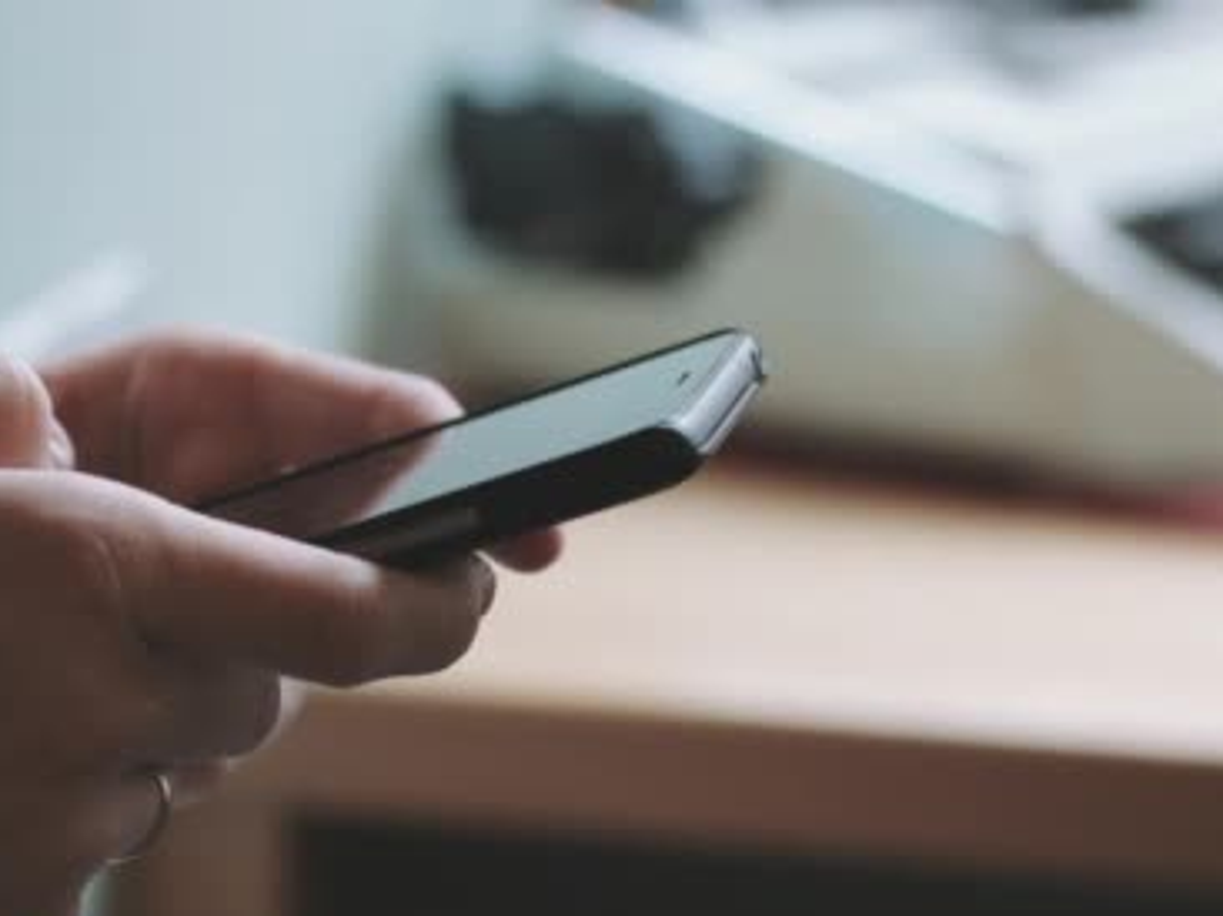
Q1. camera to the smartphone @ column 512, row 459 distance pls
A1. Looks like 60.9 centimetres.

